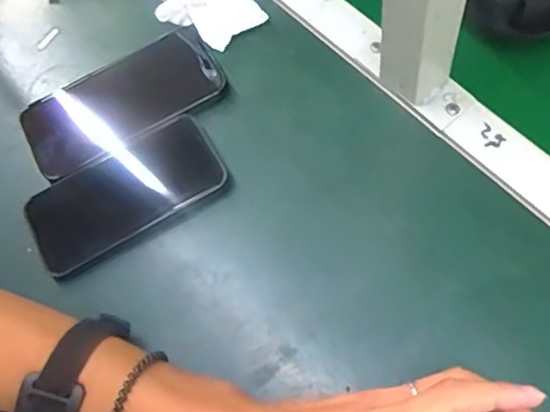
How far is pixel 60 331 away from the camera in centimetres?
37.4

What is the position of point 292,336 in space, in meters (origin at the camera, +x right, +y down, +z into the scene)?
(0.012, 0.088, 0.411)

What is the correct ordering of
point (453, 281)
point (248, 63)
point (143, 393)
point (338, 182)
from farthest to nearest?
1. point (248, 63)
2. point (338, 182)
3. point (453, 281)
4. point (143, 393)

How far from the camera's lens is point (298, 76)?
0.49 metres

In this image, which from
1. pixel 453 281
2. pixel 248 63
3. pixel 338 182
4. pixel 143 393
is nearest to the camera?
pixel 143 393

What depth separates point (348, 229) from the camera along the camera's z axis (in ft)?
1.41

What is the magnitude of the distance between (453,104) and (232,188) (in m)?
0.18

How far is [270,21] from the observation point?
0.52 m

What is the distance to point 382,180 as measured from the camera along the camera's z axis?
0.44m

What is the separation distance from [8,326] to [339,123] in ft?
0.88

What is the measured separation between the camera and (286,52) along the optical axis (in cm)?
50.3

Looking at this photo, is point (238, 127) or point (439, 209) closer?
point (439, 209)

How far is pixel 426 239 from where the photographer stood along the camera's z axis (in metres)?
0.42

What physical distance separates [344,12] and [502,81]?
0.15m

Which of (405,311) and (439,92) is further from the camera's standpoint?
(439,92)

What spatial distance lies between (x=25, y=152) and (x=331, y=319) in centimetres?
27.9

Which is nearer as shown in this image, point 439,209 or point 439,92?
point 439,209

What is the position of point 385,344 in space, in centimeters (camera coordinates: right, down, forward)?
(7.4, 9.3, 40.4)

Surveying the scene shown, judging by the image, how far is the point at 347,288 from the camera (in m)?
0.42

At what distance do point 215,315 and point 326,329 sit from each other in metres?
0.08

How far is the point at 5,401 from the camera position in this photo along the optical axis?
37.3cm

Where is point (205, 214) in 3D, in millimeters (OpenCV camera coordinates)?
(-52, 6, 458)
